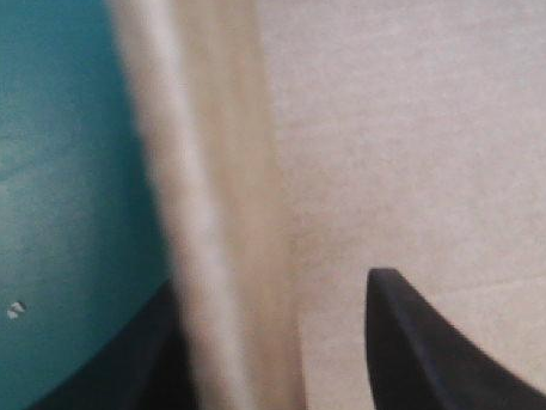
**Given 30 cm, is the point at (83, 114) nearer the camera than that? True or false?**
true

